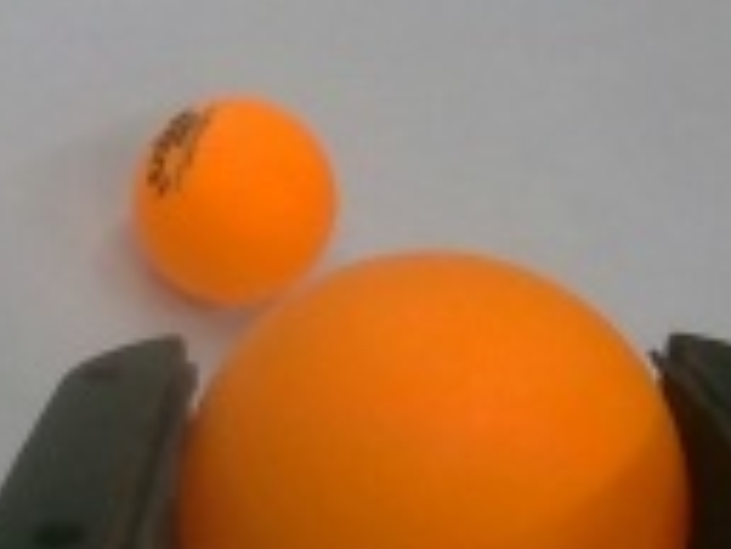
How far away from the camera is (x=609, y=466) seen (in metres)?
0.081

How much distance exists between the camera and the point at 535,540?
0.079 meters

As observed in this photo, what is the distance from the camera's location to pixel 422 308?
0.083m

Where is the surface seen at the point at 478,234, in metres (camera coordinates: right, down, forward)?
(0.027, -0.009, 0.298)

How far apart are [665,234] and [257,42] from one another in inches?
4.62

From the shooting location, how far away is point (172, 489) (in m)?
0.087

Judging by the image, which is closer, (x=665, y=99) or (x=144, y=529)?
(x=144, y=529)

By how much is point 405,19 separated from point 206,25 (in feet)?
0.197

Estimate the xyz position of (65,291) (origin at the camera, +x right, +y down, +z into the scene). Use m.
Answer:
(-0.059, 0.004, 0.238)

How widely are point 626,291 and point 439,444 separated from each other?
239 mm

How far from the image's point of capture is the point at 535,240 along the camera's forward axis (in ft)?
1.004

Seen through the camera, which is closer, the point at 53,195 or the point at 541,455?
the point at 541,455

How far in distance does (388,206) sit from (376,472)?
212 millimetres

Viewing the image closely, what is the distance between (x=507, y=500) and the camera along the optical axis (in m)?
0.078

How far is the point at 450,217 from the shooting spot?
29.7cm

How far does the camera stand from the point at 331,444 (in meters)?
0.082

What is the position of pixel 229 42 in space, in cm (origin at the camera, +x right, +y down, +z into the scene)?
(-3.3, -5.6, 30.1)

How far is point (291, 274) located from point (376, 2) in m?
0.122

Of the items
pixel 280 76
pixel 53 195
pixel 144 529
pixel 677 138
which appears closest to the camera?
pixel 144 529

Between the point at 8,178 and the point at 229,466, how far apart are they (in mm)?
177

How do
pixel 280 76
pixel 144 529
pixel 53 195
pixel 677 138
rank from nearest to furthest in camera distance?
pixel 144 529
pixel 53 195
pixel 280 76
pixel 677 138

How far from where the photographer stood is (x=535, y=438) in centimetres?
7.8
